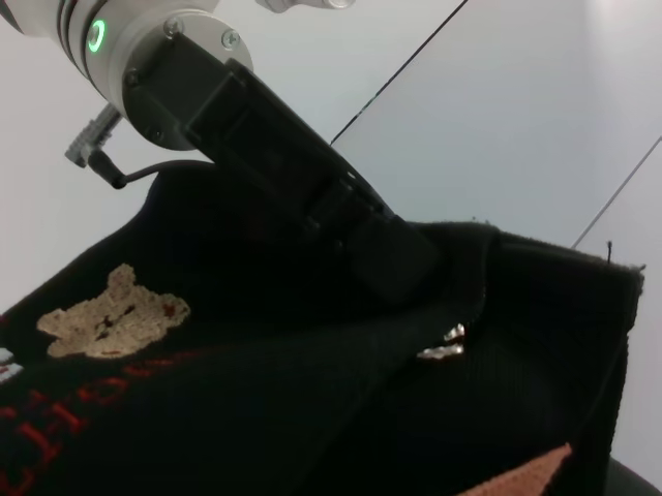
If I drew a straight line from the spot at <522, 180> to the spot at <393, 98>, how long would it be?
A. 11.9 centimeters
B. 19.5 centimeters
B. 19.5 centimeters
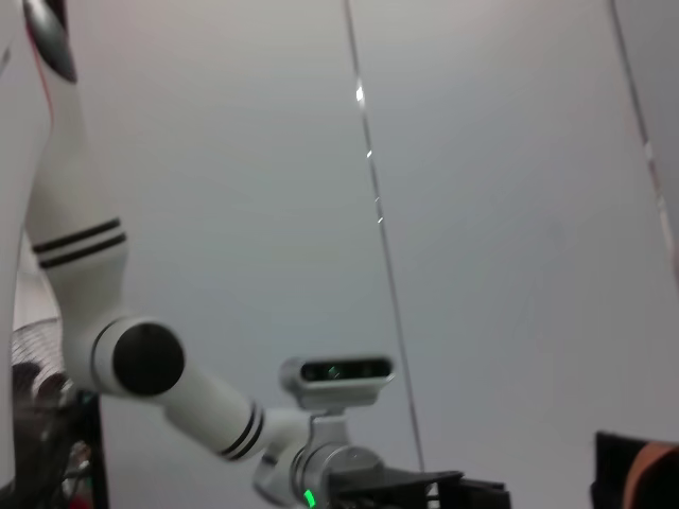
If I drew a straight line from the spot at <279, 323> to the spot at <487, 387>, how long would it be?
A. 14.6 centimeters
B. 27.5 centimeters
B. 27.5 centimeters
